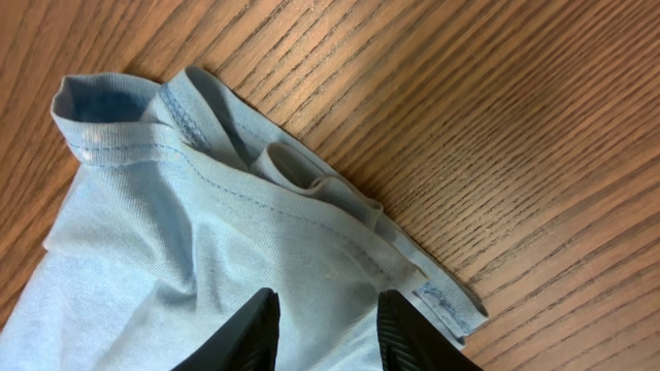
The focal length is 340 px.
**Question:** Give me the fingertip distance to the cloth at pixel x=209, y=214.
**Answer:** Around 6 centimetres to the cloth.

